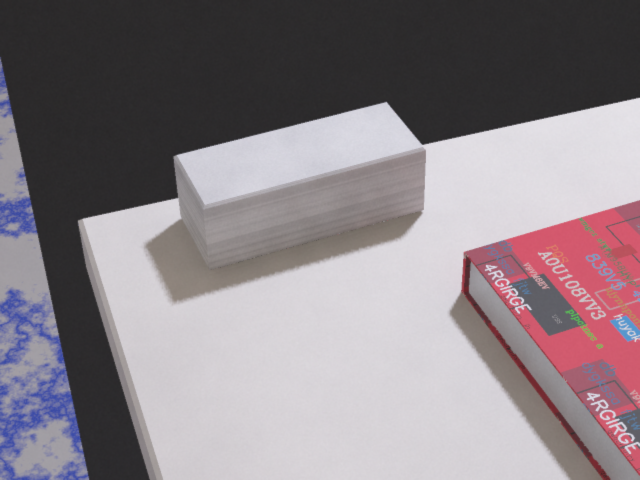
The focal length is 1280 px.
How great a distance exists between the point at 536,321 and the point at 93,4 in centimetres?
40.0

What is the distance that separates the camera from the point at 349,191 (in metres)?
0.521

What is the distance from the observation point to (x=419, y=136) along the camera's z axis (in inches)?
35.34

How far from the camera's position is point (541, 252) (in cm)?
49.0

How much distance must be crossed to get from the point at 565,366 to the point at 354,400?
0.076m

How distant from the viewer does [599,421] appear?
0.423 m

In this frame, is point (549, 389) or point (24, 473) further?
point (24, 473)

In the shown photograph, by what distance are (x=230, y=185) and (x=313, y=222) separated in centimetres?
4.0

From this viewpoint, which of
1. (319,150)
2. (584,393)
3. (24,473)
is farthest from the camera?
(24,473)

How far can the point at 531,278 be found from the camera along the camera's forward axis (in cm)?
47.9

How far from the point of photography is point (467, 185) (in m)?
0.559

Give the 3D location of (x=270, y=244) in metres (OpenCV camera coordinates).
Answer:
(-0.020, 0.002, 0.522)

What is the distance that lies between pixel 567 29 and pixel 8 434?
0.763 m

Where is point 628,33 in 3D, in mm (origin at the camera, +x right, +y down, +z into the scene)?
(217, -145, 902)

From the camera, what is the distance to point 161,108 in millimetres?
815

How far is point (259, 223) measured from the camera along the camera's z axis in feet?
1.683

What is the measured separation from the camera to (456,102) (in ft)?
2.919

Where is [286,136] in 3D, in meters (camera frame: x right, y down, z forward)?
(-0.014, -0.043, 0.532)

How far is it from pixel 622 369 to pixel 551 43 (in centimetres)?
48.2

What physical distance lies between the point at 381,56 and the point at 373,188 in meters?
0.335

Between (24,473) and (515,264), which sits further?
(24,473)

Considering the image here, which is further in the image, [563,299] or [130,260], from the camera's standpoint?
[130,260]

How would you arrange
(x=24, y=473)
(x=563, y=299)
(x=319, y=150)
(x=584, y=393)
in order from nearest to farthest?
(x=584, y=393) < (x=563, y=299) < (x=319, y=150) < (x=24, y=473)
